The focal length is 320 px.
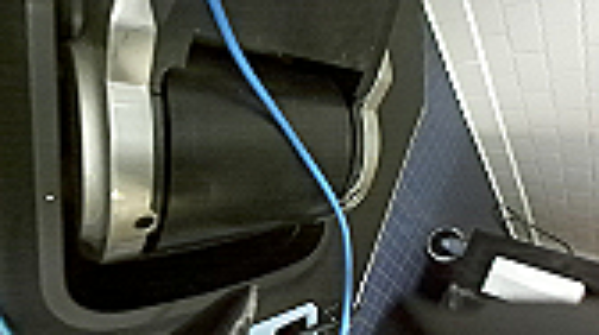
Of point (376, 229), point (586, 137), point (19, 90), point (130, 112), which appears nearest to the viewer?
point (130, 112)

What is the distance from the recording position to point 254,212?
6.94 inches

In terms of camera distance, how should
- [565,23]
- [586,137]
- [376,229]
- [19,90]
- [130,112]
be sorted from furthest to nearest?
[586,137], [565,23], [376,229], [19,90], [130,112]

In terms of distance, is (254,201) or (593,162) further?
(593,162)

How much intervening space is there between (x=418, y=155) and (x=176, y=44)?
1.01m

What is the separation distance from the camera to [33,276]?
174 mm

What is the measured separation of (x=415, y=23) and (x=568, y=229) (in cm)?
172.9

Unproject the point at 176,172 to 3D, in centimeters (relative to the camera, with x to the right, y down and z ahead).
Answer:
(-5.1, -0.1, 13.9)

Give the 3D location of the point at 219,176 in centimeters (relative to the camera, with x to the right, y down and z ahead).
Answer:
(-3.6, 0.0, 15.1)

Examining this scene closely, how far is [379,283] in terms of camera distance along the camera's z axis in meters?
0.99

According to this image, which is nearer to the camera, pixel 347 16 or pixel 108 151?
pixel 108 151

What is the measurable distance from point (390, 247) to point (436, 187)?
312 mm

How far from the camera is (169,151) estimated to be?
0.14 meters

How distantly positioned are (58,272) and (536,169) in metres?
1.58

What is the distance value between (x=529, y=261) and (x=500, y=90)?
0.55 m

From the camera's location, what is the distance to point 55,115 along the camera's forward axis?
0.15 m

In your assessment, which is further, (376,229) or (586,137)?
(586,137)

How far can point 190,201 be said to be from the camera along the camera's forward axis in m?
0.15

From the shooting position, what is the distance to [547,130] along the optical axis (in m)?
1.10

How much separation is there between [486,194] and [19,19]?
166.4 cm

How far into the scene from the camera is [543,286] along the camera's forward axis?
0.88 m

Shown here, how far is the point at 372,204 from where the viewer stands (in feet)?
1.26

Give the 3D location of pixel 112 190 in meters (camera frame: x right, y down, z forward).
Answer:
(-0.073, 0.006, 0.127)
